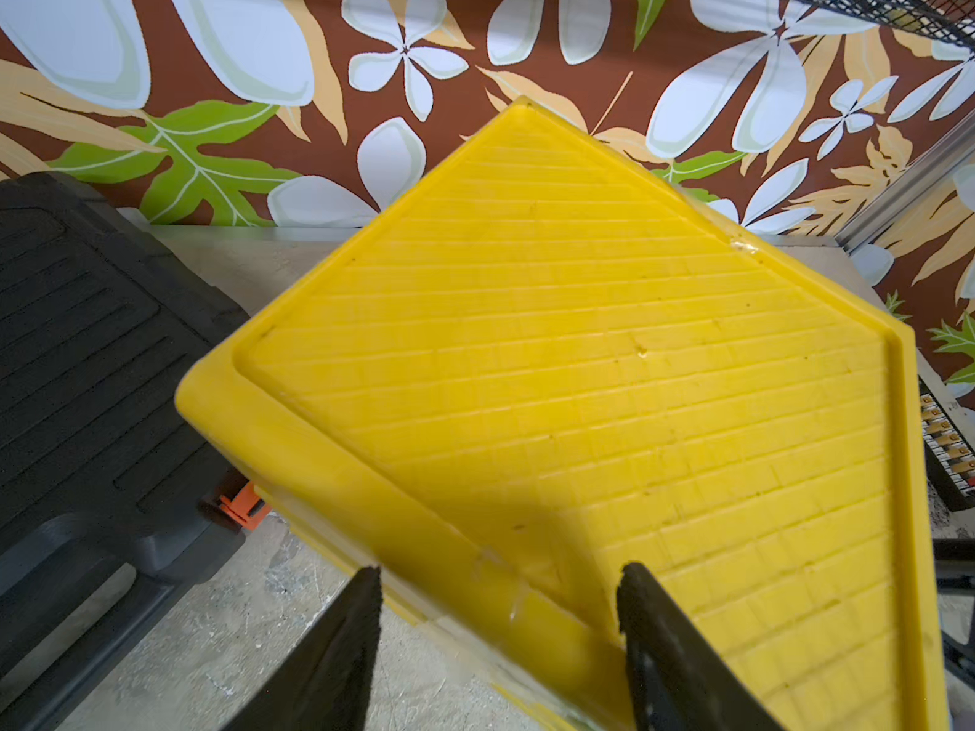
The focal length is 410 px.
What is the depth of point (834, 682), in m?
0.11
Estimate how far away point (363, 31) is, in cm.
31.1
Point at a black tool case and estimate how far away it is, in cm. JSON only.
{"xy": [72, 483], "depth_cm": 20.5}
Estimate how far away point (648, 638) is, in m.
0.08
